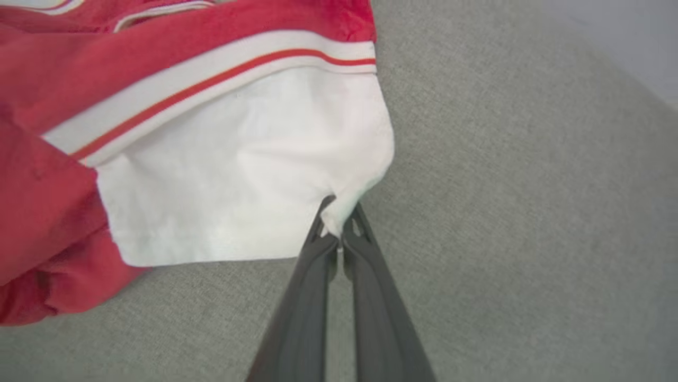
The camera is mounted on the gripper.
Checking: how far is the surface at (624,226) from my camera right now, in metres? Roughly 0.173m
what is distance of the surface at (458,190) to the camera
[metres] Roughly 0.160m
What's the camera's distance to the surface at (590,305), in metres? Roughly 0.165m
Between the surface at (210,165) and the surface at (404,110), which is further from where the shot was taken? The surface at (404,110)
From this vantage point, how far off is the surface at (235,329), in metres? Roughly 0.144m
